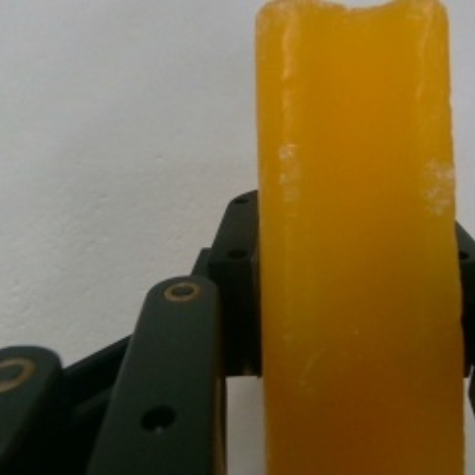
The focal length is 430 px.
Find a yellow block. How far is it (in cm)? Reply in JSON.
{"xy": [363, 337], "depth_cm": 7.4}
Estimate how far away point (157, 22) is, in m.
0.161
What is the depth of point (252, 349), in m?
0.086
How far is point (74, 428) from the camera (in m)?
0.063
